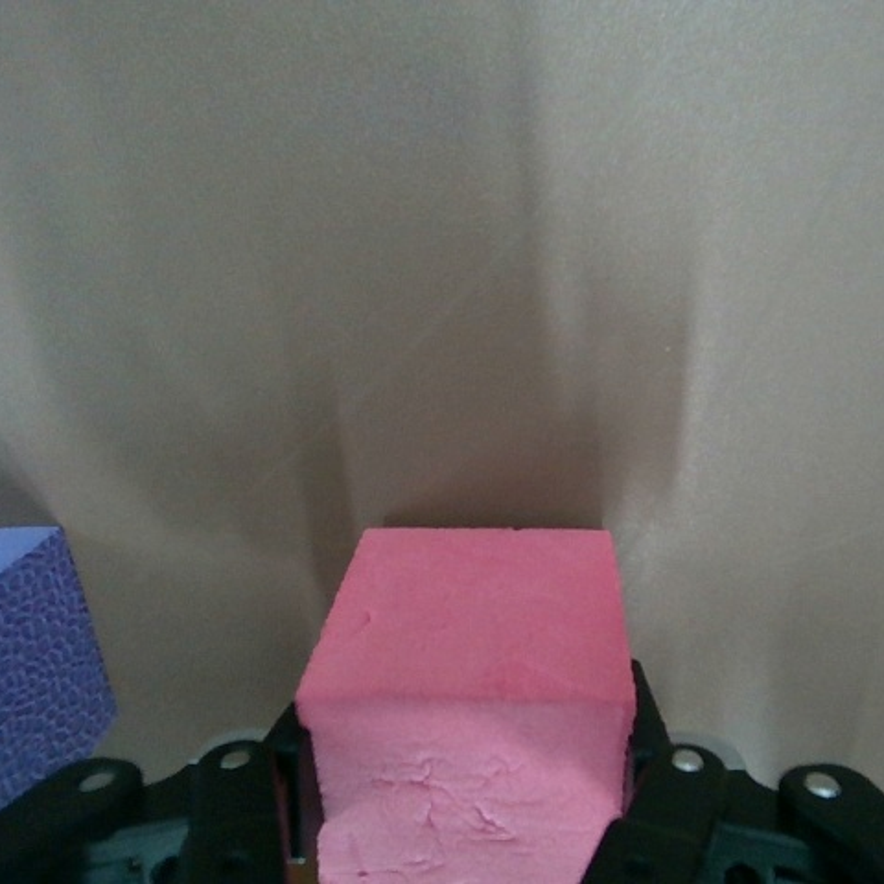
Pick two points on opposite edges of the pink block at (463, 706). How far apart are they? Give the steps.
Actual size: about 5.7 cm
Edge pixels: (297, 706), (632, 706)
Size in the image = 632 - 297 = 335 px
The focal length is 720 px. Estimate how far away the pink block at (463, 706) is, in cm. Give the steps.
Distance = focal length * actual size / size in the image = 720 * 5.7 / 335 = 12.3 cm
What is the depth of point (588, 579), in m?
0.149
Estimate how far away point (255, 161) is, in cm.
14.7
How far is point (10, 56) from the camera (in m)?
0.140
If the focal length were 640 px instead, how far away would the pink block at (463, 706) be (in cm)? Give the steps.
Distance = focal length * actual size / size in the image = 640 * 5.7 / 335 = 10.9 cm
